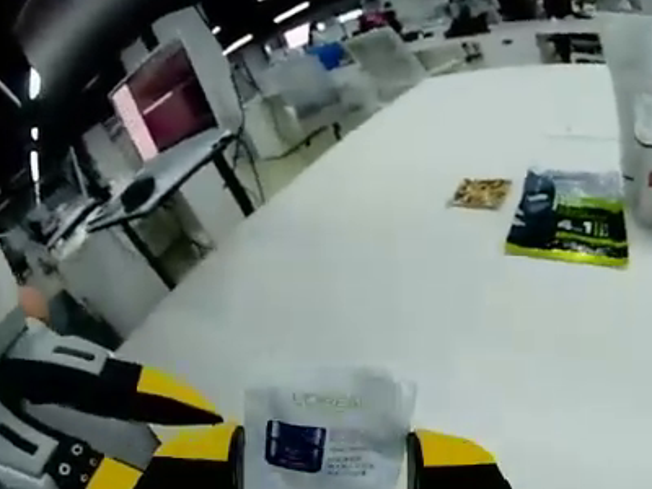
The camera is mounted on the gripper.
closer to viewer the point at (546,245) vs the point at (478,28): The point at (546,245)
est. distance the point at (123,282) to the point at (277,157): 2.396 m
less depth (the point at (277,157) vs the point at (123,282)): The point at (123,282)
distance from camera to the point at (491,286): 0.253 m
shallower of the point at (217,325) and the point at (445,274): The point at (445,274)
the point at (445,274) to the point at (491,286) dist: 0.044 m
